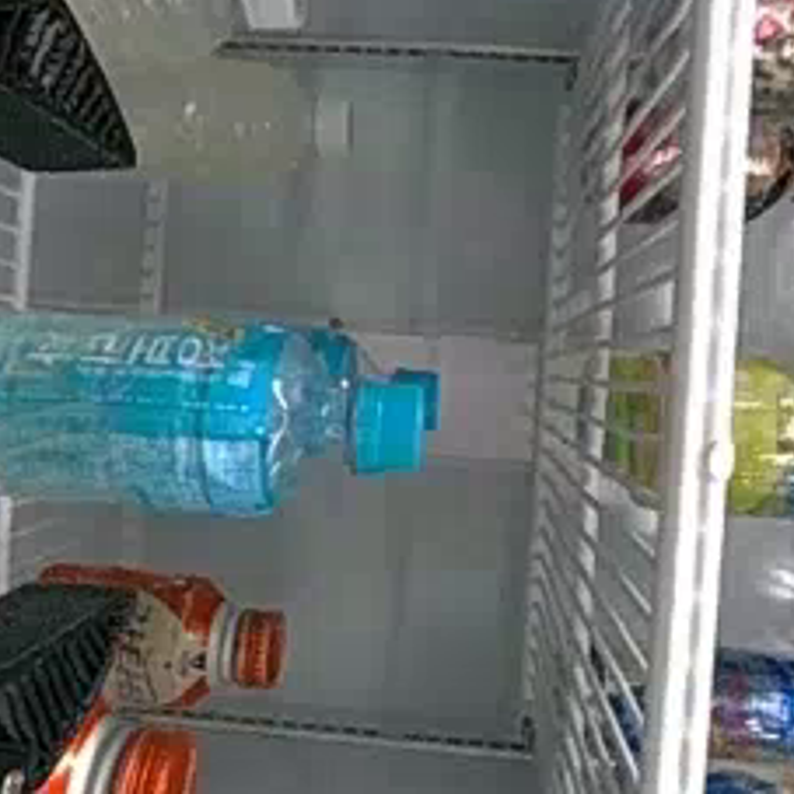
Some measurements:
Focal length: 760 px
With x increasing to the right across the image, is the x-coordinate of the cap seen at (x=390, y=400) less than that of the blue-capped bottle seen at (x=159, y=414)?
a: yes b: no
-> b
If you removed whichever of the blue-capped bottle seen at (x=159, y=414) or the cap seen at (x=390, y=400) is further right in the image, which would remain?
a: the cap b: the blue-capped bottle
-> b
